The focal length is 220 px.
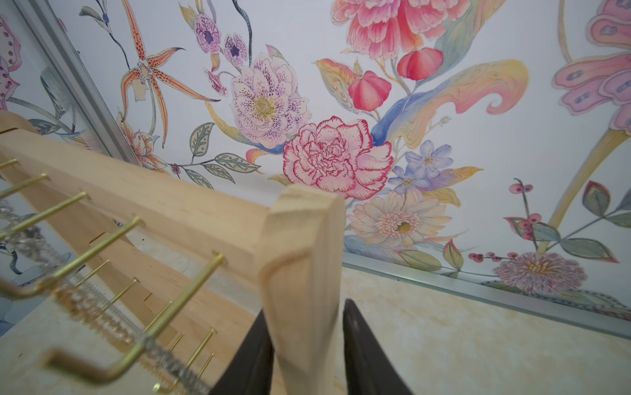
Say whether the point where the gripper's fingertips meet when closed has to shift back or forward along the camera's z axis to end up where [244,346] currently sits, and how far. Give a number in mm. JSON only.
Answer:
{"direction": "back", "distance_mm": 22}

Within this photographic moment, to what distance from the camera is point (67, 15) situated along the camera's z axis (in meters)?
0.333

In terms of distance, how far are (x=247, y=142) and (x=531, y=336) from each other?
1.460 feet

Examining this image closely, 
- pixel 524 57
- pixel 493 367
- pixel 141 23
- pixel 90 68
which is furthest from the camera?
pixel 90 68

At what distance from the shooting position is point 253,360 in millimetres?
67

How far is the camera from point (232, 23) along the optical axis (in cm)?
25.8

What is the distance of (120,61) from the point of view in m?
0.347

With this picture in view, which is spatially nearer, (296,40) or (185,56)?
(296,40)

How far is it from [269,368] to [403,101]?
0.815 ft

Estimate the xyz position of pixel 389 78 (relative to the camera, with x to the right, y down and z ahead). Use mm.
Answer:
(86, -109, 233)

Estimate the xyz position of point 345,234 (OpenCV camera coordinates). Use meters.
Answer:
(0.065, 0.071, 0.379)

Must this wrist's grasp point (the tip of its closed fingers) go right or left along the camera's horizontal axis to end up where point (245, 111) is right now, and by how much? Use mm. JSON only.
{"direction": "left", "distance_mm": 91}

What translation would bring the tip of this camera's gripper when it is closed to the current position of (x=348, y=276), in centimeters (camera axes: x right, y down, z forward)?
(6.4, 7.7, 25.5)

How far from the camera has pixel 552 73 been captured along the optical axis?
0.620 ft

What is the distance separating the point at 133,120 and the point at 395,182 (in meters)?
0.469

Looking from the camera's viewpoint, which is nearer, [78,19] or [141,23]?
[141,23]

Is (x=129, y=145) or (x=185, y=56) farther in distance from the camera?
(x=129, y=145)

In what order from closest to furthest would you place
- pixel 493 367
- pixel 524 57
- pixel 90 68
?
1. pixel 524 57
2. pixel 493 367
3. pixel 90 68

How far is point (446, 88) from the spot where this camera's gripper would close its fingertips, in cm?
23.6

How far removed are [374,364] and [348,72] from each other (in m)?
0.247

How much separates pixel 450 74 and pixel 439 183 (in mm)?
118

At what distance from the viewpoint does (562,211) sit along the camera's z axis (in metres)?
0.244

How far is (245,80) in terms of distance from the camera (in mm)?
291

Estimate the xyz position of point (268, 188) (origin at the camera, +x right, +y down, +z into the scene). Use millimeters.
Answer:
(-70, -2, 383)

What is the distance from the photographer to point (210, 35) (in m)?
0.274

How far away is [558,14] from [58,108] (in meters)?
0.657

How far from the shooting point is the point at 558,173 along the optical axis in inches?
8.90
